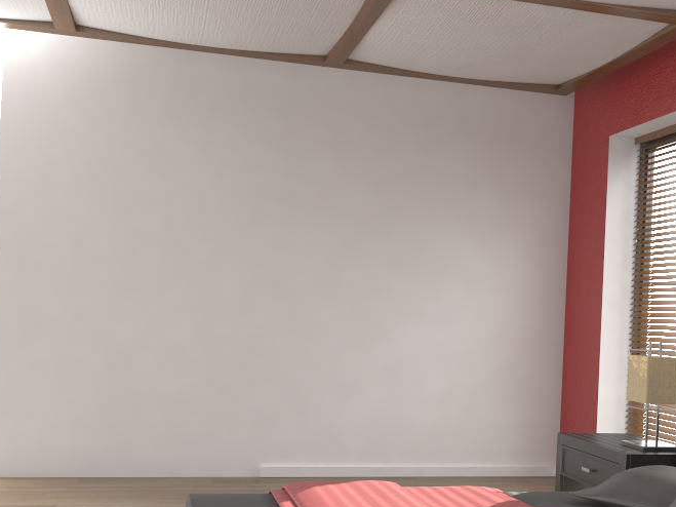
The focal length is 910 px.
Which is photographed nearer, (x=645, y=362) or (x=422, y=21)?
(x=645, y=362)

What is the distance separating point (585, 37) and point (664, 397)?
5.72 ft

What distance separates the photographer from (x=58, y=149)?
521 cm

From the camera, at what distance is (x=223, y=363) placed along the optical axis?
17.4 feet

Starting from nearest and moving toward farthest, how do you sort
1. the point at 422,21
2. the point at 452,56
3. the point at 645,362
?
the point at 645,362 → the point at 422,21 → the point at 452,56

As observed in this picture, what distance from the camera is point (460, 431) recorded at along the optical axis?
5.56 meters

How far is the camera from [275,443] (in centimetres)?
534

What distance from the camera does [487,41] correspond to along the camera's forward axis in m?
4.43

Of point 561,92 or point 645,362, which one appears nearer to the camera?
point 645,362

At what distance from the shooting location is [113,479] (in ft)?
16.7

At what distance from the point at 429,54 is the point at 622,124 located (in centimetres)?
127

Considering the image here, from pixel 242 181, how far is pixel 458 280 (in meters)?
1.44

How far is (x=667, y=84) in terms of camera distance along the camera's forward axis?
4727 millimetres

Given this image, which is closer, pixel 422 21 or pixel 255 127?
pixel 422 21

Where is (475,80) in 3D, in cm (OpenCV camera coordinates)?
(80, -100, 529)

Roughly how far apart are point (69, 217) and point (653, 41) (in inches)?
127

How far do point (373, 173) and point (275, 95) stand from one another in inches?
29.0

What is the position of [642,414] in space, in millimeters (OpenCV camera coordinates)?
(1734, 913, 5030)

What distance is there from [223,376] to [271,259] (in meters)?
0.74

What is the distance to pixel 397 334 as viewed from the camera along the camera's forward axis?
18.1ft

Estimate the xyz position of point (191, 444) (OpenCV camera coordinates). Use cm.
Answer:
(-84, 110, 525)

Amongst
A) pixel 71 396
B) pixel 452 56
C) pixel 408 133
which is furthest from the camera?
pixel 408 133

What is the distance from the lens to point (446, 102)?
5.67 meters
